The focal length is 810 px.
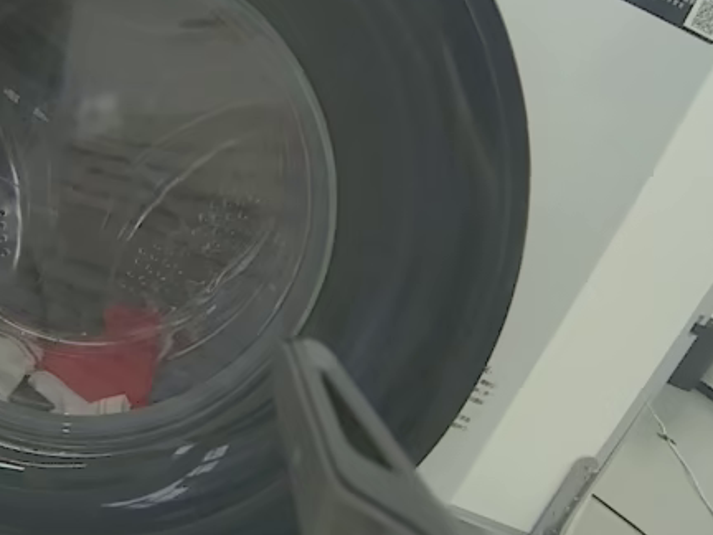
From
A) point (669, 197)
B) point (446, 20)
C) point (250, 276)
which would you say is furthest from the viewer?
point (669, 197)

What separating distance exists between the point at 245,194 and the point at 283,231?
3.3 centimetres

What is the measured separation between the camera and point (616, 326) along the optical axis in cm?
129.3

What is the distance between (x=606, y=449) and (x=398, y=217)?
1.037 metres

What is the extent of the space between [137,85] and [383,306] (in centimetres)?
19.0

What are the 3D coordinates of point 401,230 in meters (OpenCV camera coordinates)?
(0.022, -0.019, 0.454)

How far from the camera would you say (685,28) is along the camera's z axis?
48.3 cm

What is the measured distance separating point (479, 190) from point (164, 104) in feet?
0.598

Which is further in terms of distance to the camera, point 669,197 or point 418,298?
point 669,197

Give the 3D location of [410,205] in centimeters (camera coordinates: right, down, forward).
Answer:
(2.6, -3.1, 45.0)

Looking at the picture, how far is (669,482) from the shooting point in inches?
93.04

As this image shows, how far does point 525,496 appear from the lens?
1.385 m

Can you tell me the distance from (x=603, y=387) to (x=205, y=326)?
937 millimetres

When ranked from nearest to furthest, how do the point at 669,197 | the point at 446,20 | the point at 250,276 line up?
the point at 446,20, the point at 250,276, the point at 669,197

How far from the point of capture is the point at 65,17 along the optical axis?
438mm

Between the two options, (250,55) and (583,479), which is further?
(583,479)

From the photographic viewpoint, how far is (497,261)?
45.9cm

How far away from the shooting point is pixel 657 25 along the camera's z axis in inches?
18.84

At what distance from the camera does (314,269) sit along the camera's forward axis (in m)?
0.479

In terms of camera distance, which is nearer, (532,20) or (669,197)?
(532,20)

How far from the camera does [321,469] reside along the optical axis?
0.085 meters

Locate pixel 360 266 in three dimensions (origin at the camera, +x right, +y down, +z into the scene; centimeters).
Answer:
(0.1, 0.1, 46.2)

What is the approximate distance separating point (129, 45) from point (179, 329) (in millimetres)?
184
